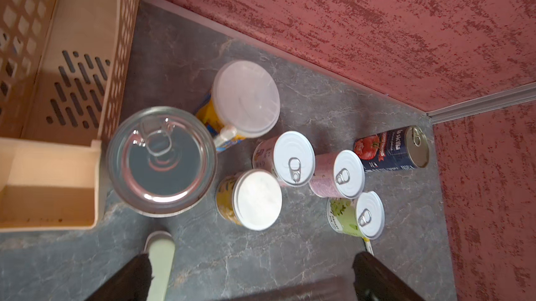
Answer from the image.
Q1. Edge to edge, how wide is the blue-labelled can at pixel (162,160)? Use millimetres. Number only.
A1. 86

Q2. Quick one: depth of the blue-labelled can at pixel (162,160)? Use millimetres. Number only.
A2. 178

